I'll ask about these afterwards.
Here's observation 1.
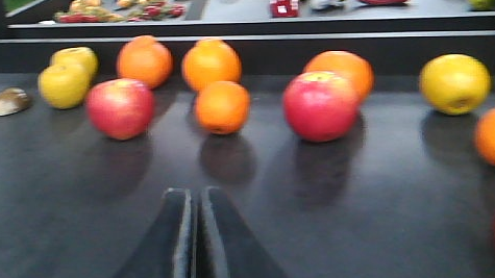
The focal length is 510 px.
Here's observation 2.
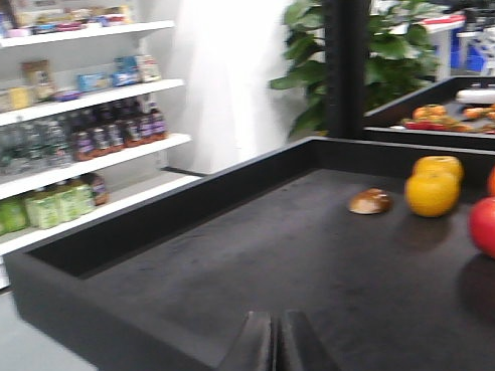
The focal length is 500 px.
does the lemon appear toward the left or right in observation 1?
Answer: Right
